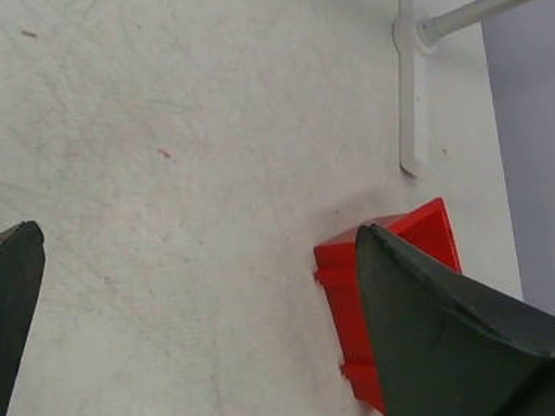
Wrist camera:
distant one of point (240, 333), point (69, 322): point (240, 333)
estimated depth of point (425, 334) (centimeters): 10.4
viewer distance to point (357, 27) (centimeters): 65.1
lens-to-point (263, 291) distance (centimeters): 49.1
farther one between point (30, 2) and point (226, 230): point (226, 230)
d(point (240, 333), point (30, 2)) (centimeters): 28.8
